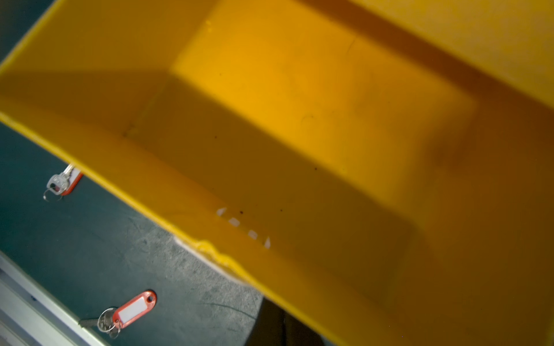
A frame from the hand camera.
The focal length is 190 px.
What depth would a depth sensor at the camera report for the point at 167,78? 15 centimetres.
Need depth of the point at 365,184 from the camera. 15 centimetres.
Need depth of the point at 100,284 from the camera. 24 centimetres.
